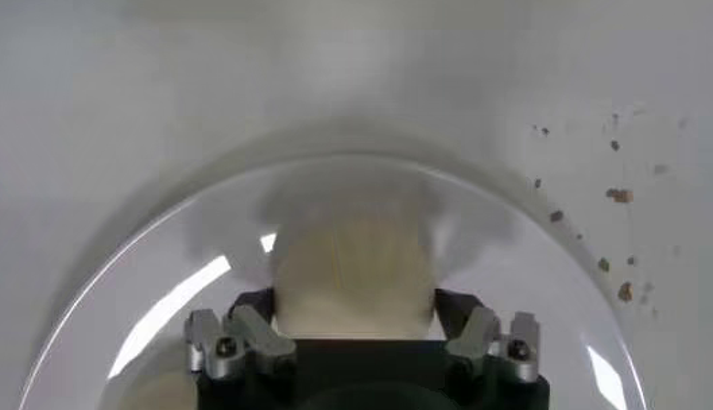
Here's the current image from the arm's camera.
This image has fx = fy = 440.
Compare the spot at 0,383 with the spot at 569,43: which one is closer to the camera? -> the spot at 0,383
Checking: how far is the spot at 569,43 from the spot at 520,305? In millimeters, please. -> 155 millimetres
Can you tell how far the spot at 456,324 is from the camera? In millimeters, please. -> 200 millimetres
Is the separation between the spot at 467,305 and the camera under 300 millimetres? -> yes
